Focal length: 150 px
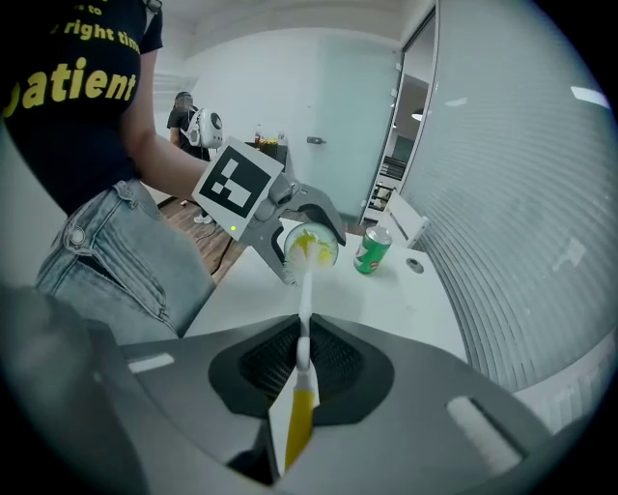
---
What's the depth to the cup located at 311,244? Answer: 181 millimetres
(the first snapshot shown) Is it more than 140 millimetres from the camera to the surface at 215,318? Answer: yep
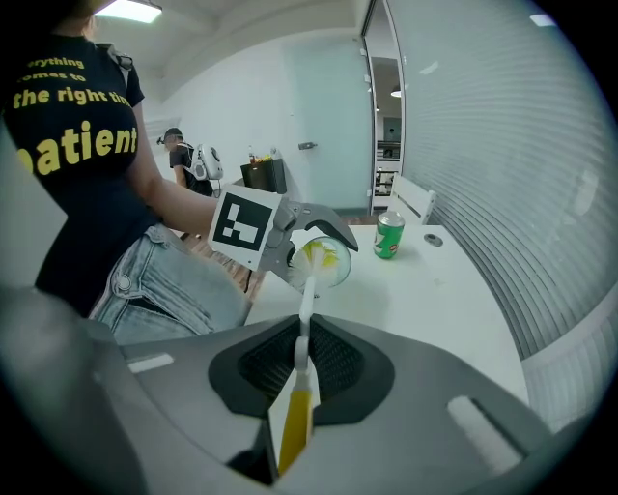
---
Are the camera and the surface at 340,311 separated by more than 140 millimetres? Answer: yep
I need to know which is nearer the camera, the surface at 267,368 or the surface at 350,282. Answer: the surface at 267,368
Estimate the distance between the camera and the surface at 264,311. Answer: 298 millimetres
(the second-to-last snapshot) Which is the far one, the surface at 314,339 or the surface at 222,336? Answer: the surface at 314,339
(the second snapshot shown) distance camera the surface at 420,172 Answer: 633 millimetres
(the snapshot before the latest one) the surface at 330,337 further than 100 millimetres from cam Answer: nope
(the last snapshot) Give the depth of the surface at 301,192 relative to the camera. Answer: 2063 millimetres
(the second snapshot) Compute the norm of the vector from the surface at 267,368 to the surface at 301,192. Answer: 2155 millimetres
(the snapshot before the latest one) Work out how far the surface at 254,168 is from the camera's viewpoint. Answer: 128 millimetres
